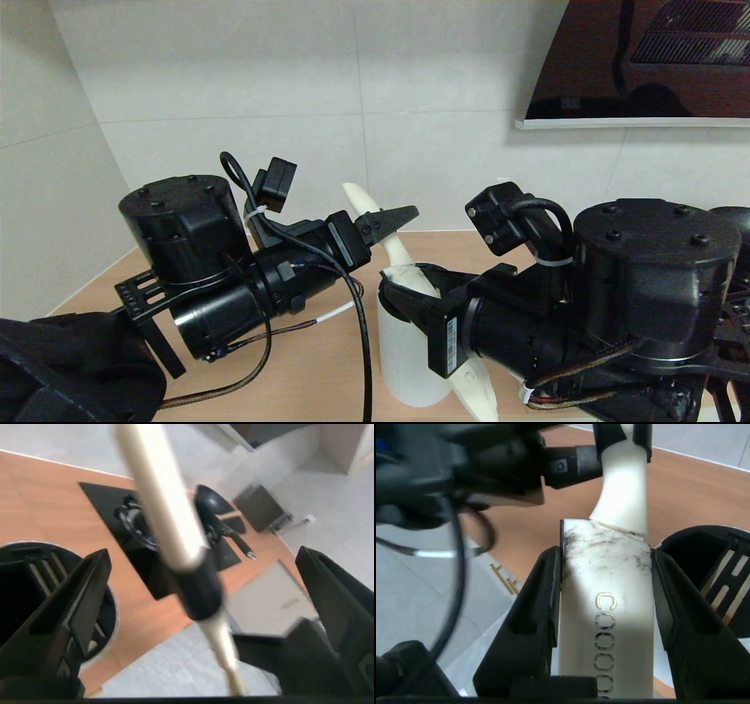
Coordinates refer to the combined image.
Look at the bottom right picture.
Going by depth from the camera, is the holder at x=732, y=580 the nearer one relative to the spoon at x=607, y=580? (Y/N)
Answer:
N
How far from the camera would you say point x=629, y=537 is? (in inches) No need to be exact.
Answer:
5 inches
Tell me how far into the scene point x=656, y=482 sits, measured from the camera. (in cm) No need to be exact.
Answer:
70 centimetres
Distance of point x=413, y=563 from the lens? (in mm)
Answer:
988 millimetres
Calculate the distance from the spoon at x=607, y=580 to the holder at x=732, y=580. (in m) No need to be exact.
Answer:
0.21 metres
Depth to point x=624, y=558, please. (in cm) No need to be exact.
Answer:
13 centimetres
